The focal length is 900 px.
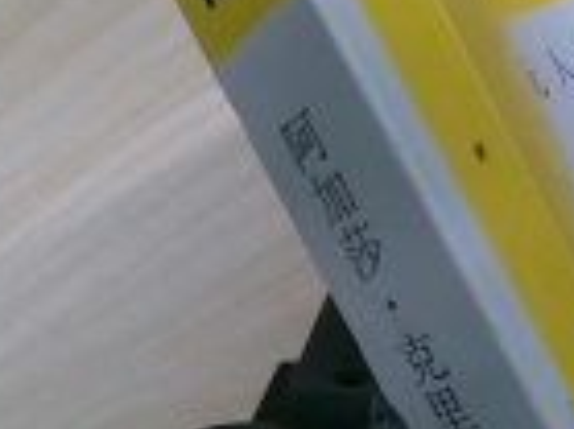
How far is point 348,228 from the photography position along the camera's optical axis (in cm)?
7.3

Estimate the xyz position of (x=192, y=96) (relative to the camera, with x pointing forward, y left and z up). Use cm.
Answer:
(21.4, 2.0, 2.6)

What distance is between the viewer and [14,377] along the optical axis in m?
0.195

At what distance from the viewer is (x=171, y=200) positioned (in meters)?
0.205

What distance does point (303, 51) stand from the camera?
7.0 centimetres

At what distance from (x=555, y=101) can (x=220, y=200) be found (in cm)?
8.8

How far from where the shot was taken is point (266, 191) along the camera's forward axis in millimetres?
204

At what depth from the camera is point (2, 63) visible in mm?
222

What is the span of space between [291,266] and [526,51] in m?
0.076

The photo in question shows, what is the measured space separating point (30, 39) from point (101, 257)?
2.24 inches

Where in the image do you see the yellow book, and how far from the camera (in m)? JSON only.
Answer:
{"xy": [435, 286], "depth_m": 0.069}

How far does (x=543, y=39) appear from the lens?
0.466 feet

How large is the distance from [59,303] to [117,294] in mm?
12

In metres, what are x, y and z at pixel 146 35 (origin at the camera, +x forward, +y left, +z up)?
(0.221, 0.030, 0.041)

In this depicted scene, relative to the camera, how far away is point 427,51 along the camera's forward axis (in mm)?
69
